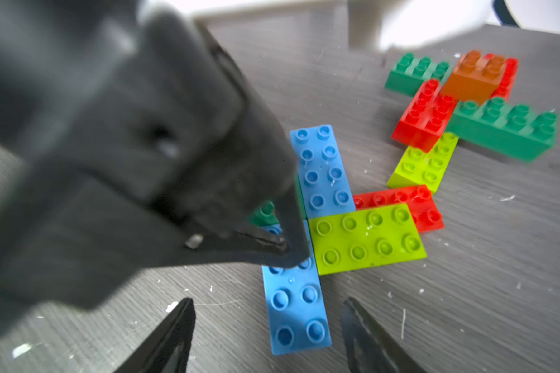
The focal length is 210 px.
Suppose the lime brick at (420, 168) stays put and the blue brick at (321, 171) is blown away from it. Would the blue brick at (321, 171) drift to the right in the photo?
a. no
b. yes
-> a
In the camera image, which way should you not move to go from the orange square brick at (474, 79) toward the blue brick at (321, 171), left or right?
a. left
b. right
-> b
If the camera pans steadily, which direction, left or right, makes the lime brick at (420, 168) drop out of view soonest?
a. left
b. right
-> a
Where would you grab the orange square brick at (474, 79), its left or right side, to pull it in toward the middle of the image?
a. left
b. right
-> a
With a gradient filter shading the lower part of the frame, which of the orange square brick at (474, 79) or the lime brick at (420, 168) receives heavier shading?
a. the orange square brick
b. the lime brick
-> b
